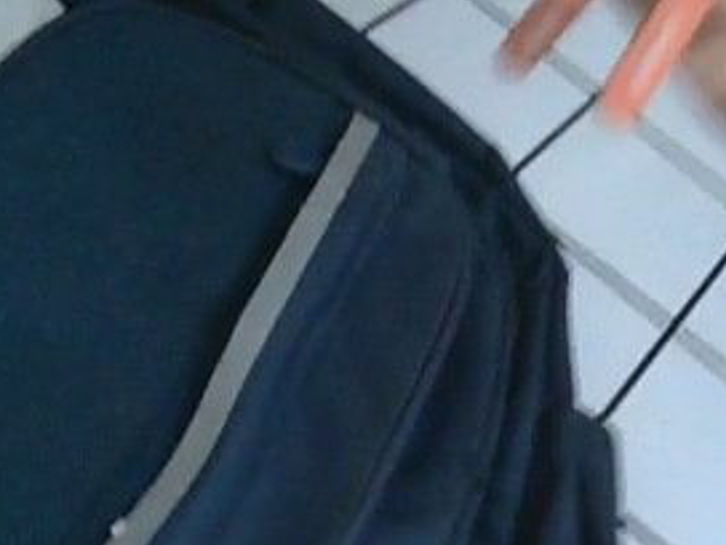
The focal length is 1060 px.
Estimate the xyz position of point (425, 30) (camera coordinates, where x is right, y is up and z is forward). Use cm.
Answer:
(3.1, 11.6, 53.3)

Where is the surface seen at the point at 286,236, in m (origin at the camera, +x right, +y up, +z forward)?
(-0.022, 0.010, 0.316)

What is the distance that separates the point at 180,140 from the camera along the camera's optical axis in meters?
0.34

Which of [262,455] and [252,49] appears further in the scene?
[252,49]

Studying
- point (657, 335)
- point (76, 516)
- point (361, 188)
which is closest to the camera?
point (76, 516)

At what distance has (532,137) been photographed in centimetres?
50.9

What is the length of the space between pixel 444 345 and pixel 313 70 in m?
0.12

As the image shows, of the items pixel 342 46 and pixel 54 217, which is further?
pixel 342 46

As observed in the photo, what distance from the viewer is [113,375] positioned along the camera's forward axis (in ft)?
0.93

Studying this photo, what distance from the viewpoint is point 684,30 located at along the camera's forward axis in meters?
0.19

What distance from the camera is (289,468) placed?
0.28 metres

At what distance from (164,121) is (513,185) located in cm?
12.3

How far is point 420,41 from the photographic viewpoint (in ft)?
1.73

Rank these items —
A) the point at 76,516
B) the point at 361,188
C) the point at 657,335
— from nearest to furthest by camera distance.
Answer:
1. the point at 76,516
2. the point at 361,188
3. the point at 657,335

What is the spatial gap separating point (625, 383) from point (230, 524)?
8.85 inches

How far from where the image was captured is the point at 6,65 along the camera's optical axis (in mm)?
342

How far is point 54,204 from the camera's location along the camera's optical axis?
31.4cm

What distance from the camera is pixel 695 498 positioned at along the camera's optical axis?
40.7 cm

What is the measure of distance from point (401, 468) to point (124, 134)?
0.14 m

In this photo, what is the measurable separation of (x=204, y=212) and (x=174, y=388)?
0.06 m

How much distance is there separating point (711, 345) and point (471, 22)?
0.20 meters

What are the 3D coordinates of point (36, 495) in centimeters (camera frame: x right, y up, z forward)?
(-8.1, -5.5, 25.9)
